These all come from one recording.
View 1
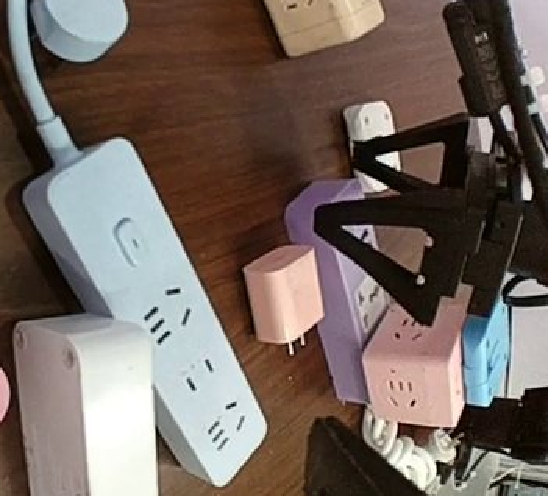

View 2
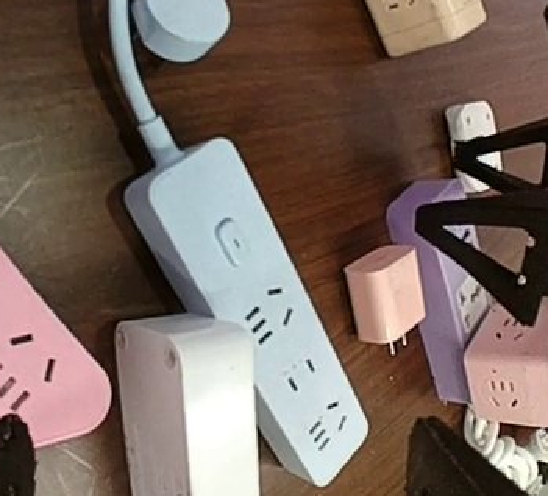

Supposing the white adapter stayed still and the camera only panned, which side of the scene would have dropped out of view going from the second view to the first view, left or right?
left
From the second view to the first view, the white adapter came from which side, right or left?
right
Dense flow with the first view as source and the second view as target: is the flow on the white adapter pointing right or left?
right
